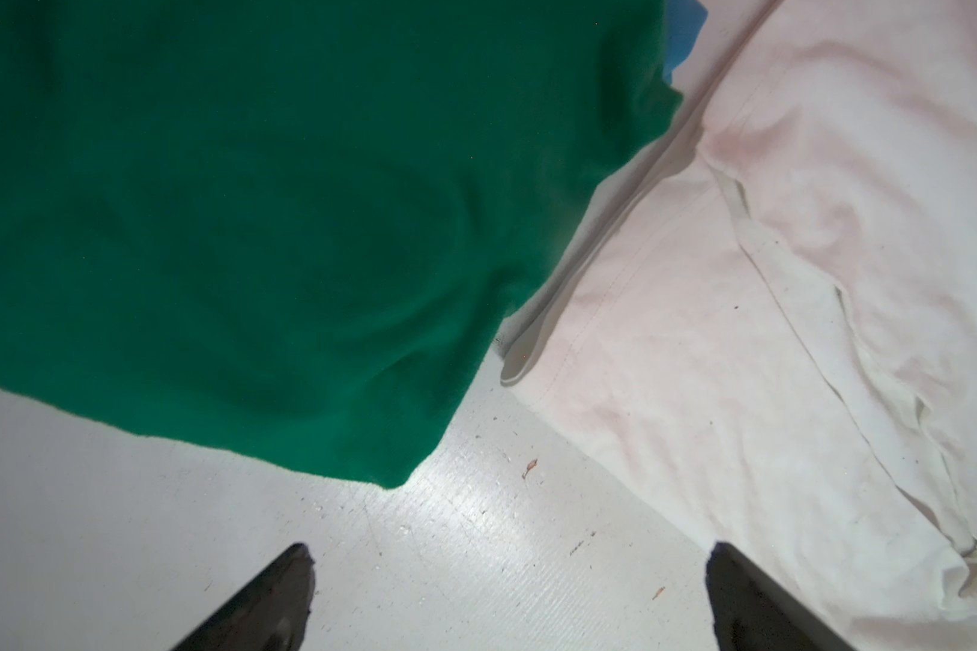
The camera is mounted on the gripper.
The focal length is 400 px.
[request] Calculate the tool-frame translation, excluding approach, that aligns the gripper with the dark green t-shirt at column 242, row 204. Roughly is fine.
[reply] 3 inches left and 3 inches up
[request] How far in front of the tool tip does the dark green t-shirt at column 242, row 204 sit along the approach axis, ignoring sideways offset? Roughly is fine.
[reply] about 2 inches
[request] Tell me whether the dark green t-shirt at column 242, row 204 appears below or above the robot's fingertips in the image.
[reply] above
